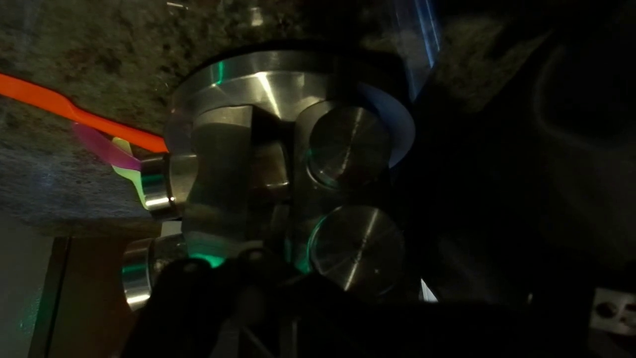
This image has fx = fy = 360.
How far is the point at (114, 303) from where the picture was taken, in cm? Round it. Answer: about 55 cm
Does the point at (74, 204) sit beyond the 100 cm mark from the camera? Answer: no
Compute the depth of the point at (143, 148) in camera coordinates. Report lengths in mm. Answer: about 322 mm
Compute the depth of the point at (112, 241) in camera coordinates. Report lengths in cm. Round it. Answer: about 57 cm
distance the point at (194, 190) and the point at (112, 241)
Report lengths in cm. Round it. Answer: about 45 cm
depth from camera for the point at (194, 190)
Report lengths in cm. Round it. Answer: about 21 cm
